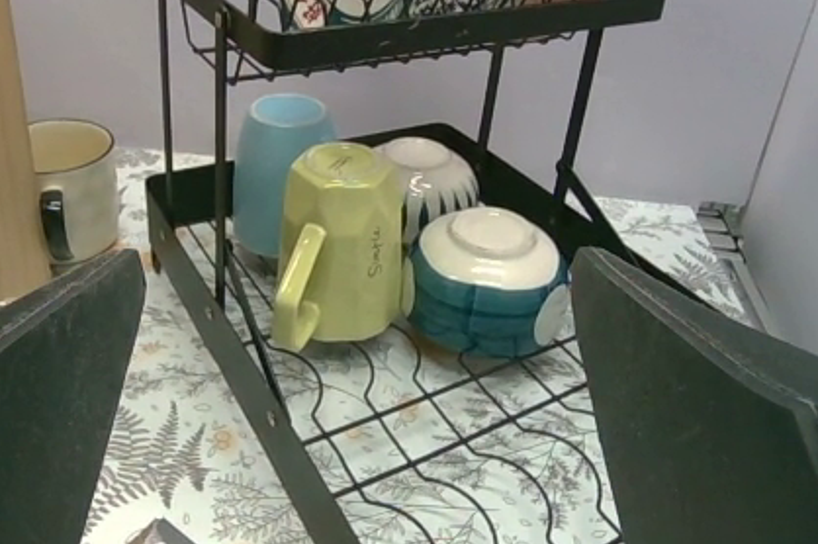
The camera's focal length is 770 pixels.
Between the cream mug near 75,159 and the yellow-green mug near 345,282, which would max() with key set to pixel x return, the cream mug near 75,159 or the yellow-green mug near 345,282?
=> the yellow-green mug
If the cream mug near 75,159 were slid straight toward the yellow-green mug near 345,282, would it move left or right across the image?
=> right
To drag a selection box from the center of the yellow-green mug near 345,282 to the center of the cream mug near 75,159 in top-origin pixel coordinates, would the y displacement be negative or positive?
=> negative
